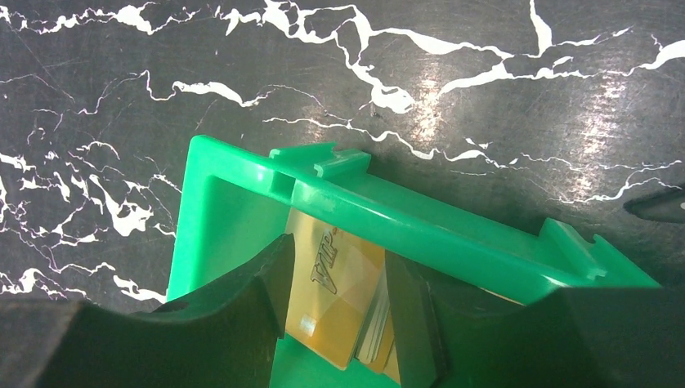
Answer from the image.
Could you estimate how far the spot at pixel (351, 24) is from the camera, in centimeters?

16.5 cm

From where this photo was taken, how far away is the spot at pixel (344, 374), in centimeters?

17.4 cm

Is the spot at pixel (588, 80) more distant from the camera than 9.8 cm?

Yep

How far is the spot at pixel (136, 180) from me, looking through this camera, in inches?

9.0 in

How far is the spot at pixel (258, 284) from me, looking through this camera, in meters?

0.092 m

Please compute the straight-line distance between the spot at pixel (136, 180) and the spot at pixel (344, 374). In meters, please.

0.176 m

